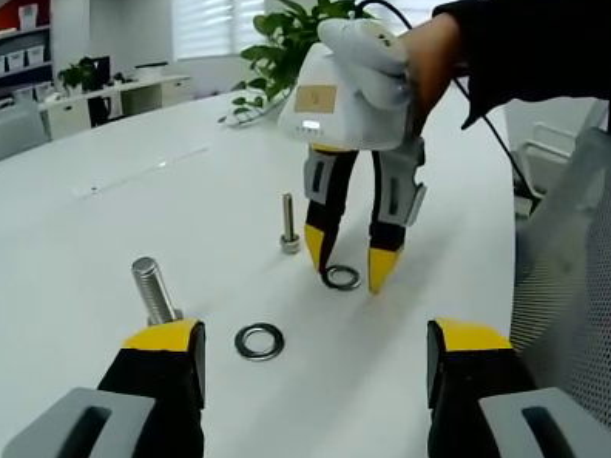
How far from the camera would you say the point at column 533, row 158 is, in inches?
Roughly 47.7 in.
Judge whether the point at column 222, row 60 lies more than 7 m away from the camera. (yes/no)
No
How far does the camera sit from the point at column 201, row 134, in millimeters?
Roughly 748 mm.
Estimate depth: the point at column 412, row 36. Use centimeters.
20.1 cm.
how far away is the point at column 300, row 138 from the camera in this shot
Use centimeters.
17.3 cm.
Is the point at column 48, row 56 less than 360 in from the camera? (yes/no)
Yes
